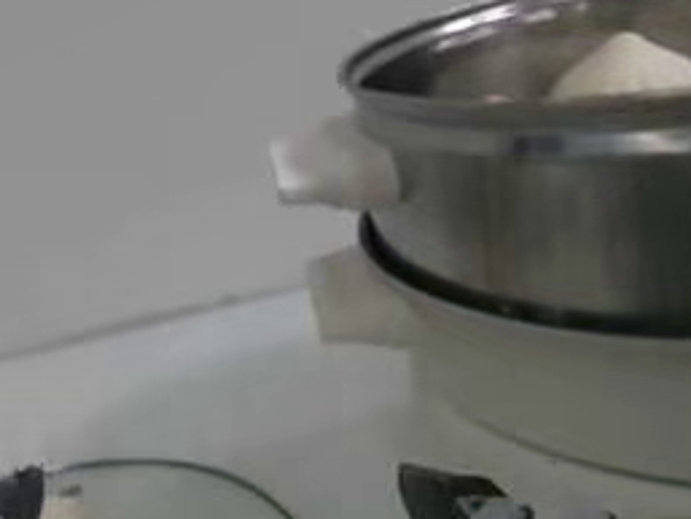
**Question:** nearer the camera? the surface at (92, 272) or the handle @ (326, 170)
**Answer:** handle @ (326, 170)

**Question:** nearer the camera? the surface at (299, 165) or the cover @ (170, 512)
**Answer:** surface at (299, 165)

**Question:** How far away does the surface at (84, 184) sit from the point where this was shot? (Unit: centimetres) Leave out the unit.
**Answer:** 67

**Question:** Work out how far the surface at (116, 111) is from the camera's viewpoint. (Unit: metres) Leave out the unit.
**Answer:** 0.66

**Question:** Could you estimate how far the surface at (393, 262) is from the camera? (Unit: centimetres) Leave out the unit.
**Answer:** 36

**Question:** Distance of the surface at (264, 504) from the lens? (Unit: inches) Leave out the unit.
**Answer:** 18

